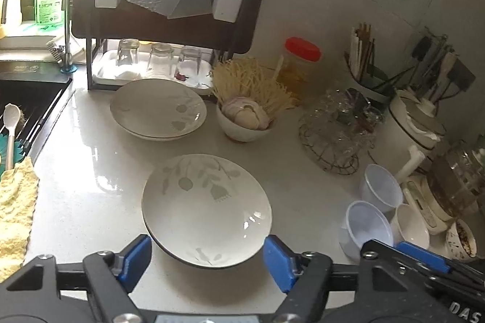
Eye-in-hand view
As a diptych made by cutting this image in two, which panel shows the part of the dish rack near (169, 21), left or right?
left

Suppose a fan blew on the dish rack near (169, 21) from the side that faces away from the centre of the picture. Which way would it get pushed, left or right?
right

